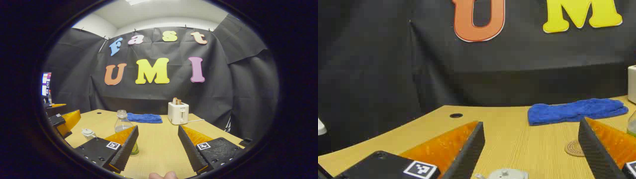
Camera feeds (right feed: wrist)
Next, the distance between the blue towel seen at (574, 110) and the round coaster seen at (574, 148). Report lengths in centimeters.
22.0
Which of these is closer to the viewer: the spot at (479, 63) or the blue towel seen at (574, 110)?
blue towel seen at (574, 110)
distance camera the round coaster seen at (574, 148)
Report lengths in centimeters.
36.8
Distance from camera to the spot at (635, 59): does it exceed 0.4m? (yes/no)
Yes.
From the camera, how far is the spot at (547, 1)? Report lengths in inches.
25.4
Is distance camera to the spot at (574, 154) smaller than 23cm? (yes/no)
No.
